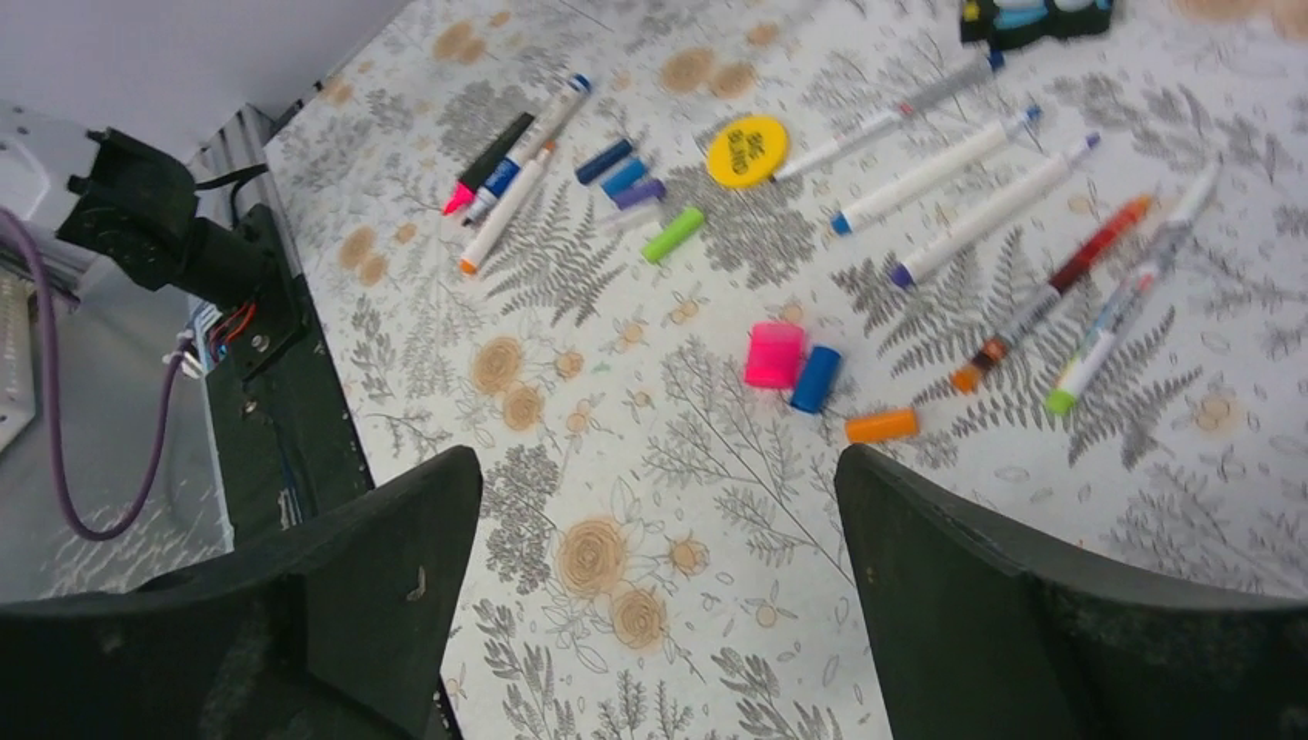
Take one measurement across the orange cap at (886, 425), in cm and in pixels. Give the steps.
Physical size ≈ 3.0 cm
Edge pixels: (848, 433), (916, 420)
Apparent size = √((916 - 848)² + (433 - 420)²) = 69 px
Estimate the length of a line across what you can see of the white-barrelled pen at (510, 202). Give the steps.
Physical size ≈ 11.5 cm
Edge pixels: (462, 271), (553, 142)
Apparent size = √((553 - 462)² + (271 - 142)²) = 158 px
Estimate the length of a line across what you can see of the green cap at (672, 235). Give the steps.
Physical size ≈ 4.1 cm
Edge pixels: (647, 259), (699, 211)
Apparent size = √((699 - 647)² + (259 - 211)²) = 71 px
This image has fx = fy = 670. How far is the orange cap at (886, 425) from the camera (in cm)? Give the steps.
Distance from the camera = focal length · physical size / apparent size = 670 · 3.0 / 69 = 29.1 cm
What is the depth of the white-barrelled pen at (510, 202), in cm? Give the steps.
Distance from the camera = focal length · physical size / apparent size = 670 · 11.5 / 158 = 48.8 cm
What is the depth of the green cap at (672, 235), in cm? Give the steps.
Distance from the camera = focal length · physical size / apparent size = 670 · 4.1 / 71 = 38.7 cm
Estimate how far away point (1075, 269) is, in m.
0.286
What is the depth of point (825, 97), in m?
0.393
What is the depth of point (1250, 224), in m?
0.271
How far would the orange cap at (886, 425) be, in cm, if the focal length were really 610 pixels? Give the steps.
Distance from the camera = focal length · physical size / apparent size = 610 · 3.0 / 69 = 26.5 cm
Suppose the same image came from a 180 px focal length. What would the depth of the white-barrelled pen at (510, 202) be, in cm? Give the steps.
Distance from the camera = focal length · physical size / apparent size = 180 · 11.5 / 158 = 13.1 cm
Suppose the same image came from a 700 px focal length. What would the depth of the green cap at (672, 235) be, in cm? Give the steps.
Distance from the camera = focal length · physical size / apparent size = 700 · 4.1 / 71 = 40.4 cm
